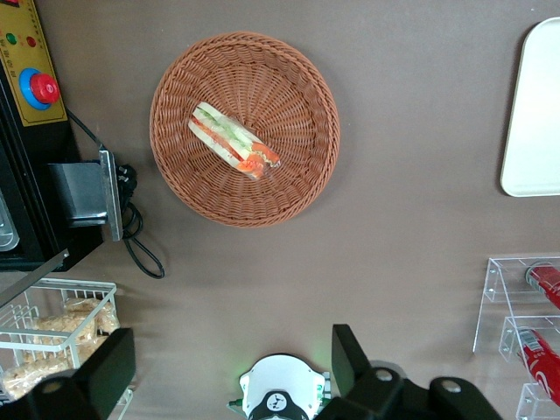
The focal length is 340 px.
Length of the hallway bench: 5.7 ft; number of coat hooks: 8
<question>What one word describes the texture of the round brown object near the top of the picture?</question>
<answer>Woven</answer>
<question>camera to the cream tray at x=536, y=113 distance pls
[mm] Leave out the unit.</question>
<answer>528</answer>
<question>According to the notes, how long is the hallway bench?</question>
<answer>The hallway bench is 5.7 ft long.</answer>
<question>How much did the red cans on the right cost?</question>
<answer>The photo doesn't show a price, so I can't tell what the cans cost.</answer>
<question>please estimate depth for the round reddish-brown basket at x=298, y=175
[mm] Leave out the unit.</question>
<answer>571</answer>
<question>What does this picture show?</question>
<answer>It shows a grey surface seen from above, with a wrapped sandwich in a round wicker basket, red cans in a clear rack, a white tray, a white wire basket of bagged items, a black machine with a yellow panel, and parts of a robot gripper.</answer>
